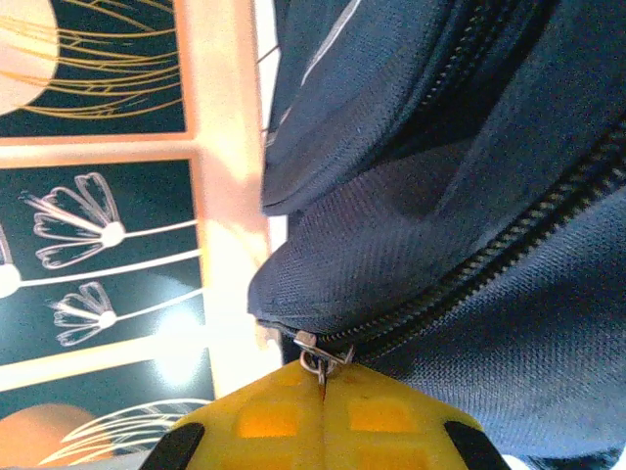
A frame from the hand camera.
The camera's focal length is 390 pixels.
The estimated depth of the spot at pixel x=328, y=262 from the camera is 0.090 m.
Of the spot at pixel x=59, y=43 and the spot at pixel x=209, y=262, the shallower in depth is the spot at pixel x=59, y=43.
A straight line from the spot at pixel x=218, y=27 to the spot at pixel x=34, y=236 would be 0.434 m long.
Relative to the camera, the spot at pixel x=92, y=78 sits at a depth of 0.569 m.
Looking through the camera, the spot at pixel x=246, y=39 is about 0.632 m away.
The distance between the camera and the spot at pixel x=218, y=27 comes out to 0.615 m.
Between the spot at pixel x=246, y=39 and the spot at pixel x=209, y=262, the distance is 0.384 m.
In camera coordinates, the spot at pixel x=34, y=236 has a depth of 0.586 m.
